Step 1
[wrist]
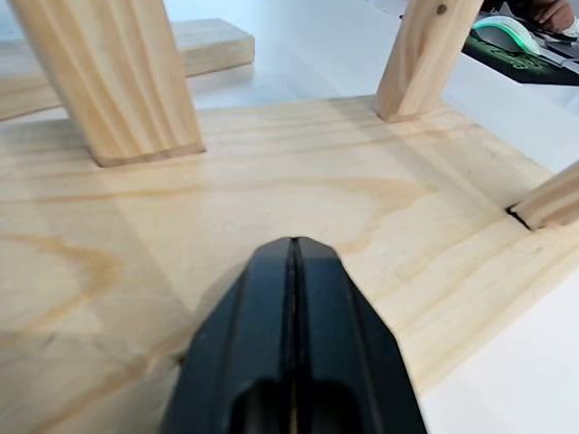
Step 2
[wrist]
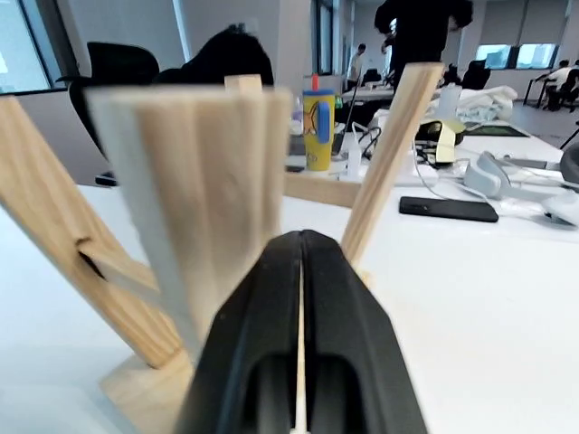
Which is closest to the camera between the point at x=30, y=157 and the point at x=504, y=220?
Looks like the point at x=30, y=157.
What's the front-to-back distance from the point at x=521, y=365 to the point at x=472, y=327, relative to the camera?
The point at x=472, y=327 sits 40 millimetres further back.
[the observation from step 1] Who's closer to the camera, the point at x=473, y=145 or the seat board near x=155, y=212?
The seat board near x=155, y=212 is in front.
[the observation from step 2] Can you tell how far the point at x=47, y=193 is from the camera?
150 millimetres from the camera.
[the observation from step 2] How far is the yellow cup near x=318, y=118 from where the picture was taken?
709 millimetres.
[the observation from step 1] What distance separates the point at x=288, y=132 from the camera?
Looks like 160 millimetres.
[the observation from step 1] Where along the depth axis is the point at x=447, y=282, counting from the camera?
109 millimetres.
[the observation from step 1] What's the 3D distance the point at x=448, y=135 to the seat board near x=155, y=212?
Straight line: 167 millimetres.
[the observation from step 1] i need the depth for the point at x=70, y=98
Approximately 105 millimetres.
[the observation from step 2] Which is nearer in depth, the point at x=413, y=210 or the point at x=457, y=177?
The point at x=413, y=210 is the nearer one.
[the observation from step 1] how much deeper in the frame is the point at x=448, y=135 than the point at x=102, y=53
Approximately 87 millimetres.
